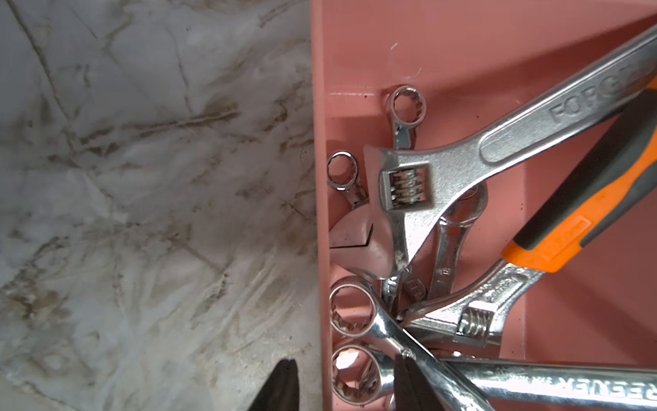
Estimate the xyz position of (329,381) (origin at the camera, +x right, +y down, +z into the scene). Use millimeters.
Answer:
(1, 51, 94)

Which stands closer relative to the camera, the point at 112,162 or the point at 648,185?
the point at 648,185

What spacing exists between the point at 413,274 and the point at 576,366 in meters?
0.080

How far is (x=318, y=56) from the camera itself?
93 mm

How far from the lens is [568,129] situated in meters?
0.118

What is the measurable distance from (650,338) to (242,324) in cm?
19.7

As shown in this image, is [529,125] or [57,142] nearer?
[529,125]

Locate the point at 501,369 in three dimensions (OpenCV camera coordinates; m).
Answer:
(0.074, 0.066, 0.124)

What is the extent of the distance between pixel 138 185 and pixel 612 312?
0.245m

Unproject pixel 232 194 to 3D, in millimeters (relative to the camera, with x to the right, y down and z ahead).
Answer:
(-51, -5, 167)

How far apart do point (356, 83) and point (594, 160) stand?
112 millimetres

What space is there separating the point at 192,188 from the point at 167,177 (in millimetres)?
13

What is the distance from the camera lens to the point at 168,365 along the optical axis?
6.59 inches

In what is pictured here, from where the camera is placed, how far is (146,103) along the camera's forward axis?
0.160 m

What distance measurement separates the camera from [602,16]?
0.361 ft

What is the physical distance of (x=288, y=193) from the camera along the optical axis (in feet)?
0.559

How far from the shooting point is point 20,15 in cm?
15.0

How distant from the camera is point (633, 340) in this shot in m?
0.131

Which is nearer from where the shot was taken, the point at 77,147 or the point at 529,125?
the point at 529,125

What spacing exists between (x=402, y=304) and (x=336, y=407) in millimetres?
69

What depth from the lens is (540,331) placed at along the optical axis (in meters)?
0.179
